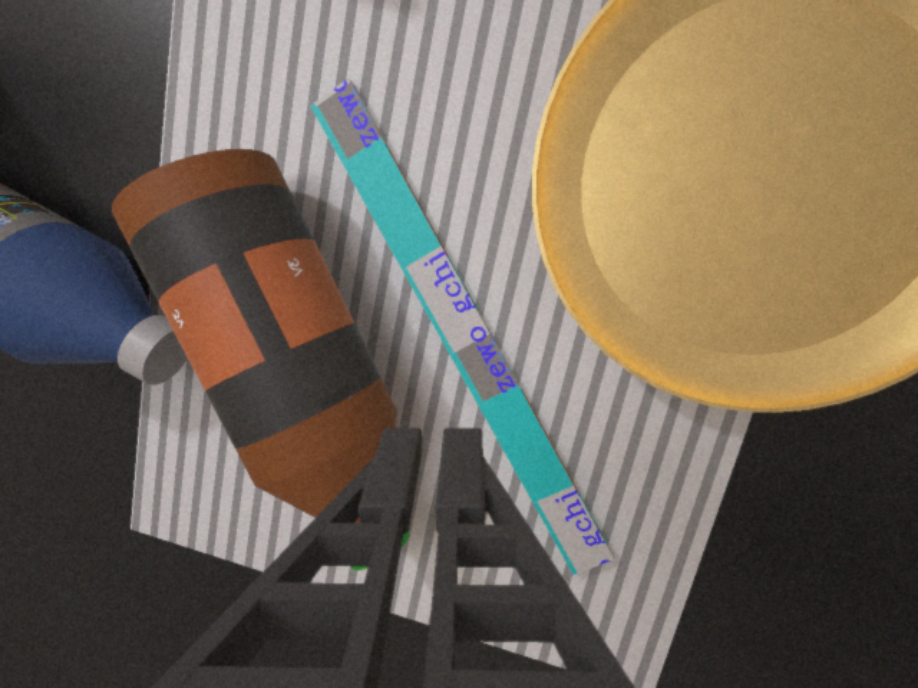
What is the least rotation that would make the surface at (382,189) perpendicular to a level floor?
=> about 90 degrees
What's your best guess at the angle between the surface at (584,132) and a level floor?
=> about 22 degrees
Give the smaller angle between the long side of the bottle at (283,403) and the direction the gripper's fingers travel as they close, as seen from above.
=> about 65 degrees
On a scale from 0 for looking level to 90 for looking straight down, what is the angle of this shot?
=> about 76 degrees
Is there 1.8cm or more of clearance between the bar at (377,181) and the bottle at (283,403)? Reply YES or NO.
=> YES
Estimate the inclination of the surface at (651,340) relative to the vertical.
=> about 65 degrees
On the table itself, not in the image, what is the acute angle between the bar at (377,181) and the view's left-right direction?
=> about 60 degrees
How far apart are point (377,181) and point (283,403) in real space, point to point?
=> about 10.9cm
